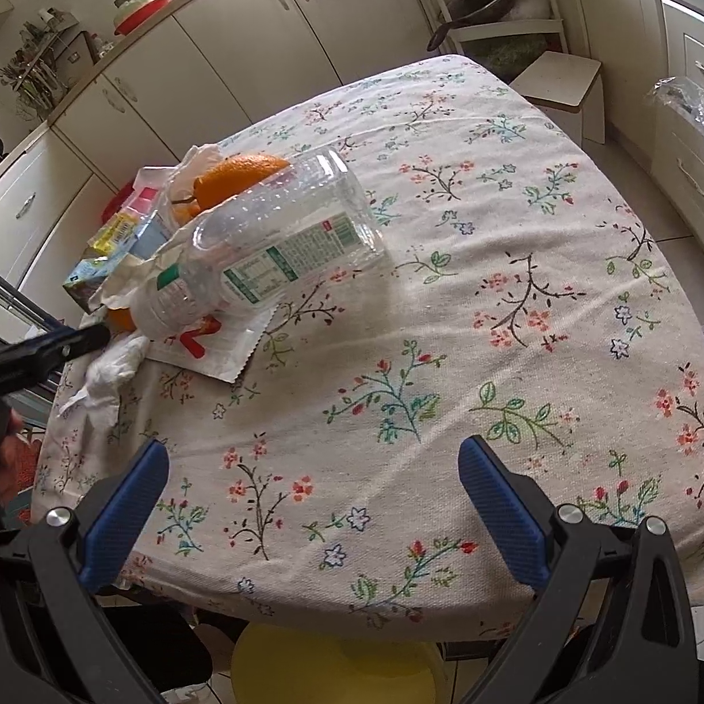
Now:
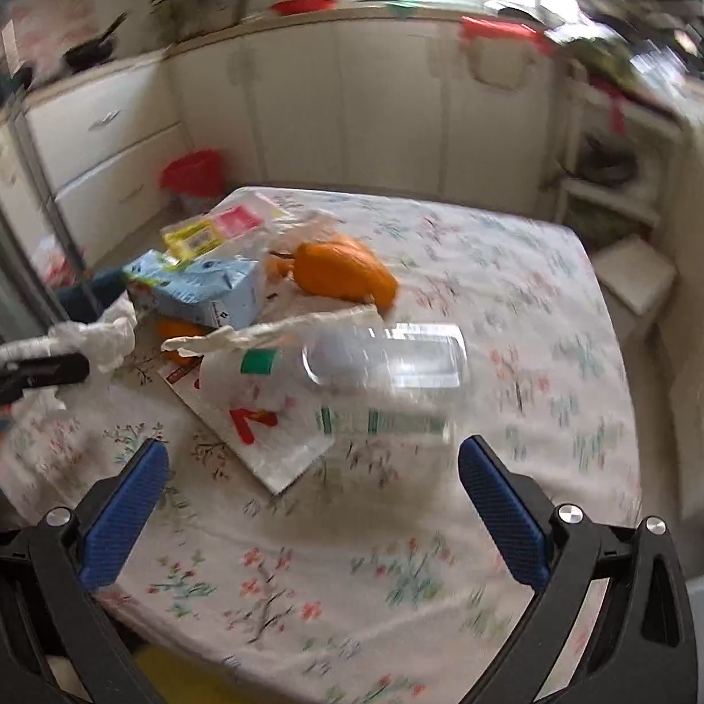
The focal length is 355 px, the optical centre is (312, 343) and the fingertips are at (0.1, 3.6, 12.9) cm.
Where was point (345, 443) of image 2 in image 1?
[283, 307]
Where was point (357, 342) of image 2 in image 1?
[237, 205]
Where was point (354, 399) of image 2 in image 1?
[250, 249]
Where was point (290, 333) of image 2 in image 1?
[185, 235]
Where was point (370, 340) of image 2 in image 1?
[249, 199]
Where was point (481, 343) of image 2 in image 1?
[389, 167]
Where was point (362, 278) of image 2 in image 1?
[252, 173]
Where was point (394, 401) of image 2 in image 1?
[286, 229]
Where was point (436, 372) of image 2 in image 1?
[311, 185]
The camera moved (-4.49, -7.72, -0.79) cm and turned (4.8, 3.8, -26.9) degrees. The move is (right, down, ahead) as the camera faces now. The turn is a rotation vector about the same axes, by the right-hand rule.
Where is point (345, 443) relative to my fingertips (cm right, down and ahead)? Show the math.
Same point in image 1: (283, 307)
Lens distortion: small
Corrected for the turn = (283, 307) rotated by (-4.8, -3.8, 26.9) degrees = (273, 321)
Parallax in y = 321 - 443 = -122 px
Pixels from centre = 321 - 343 = -22 px
Depth = (focal length × move down - pixels from centre × move ahead) / parallax = (355 × (-7.72) - (-22) × (-0.79)) / (-122) = (-2740.6 - 17.38) / (-122) = -2757.98 / (-122) = 22.6 cm
Right of the camera ≈ 2.2 cm
Down from the camera ≈ 6.6 cm
Offset = (right, down, depth) - fingertips = (2.2, 6.6, 22.6) - (0.1, 3.6, 12.9) = (2.1, 3.0, 9.7) cm
Is that point where the fingertips would close? no
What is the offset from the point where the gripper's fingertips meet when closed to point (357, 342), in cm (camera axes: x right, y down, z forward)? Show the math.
Same point in image 1: (237, 205)
Lens distortion: too large to triangulate
Depth ≈ 20.3 cm
Right of the camera = (x - centre x) × depth / focal length = (357 - 312) × 20.3 / 355 = 2.6 cm
Down from the camera = (y - centre y) × depth / focal length = (342 - 343) × 20.3 / 355 = -0.1 cm
Offset = (right, down, depth) - fingertips = (2.6, -0.1, 20.3) - (0.1, 3.6, 12.9) = (2.5, -3.7, 7.4) cm
Is that point where the fingertips would close? no
